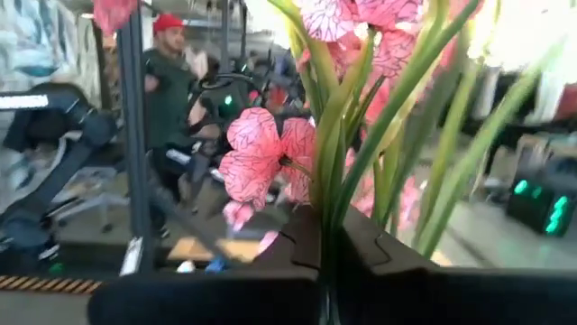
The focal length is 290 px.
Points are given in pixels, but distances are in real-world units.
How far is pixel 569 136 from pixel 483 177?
1153 mm

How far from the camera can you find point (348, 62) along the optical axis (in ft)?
0.310

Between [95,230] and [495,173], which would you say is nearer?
[95,230]

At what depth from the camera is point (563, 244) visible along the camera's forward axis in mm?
2687

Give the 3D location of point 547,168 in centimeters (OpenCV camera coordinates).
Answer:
(273.8, 7.2, 304.2)

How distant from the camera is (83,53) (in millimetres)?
2795

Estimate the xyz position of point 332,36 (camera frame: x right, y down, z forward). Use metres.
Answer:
(0.014, -0.040, 0.094)

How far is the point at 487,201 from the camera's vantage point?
11.810ft

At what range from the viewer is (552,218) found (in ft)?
9.071

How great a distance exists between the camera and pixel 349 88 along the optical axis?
0.095 m

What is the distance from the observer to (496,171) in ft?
13.441

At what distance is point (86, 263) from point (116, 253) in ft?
0.637

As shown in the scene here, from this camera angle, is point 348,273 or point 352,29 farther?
point 352,29

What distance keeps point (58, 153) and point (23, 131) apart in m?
0.251

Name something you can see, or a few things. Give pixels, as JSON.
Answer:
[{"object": "blooms", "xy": [266, 154]}]

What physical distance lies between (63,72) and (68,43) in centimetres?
26.9

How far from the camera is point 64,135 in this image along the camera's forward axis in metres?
2.126

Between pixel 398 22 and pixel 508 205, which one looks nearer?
pixel 398 22
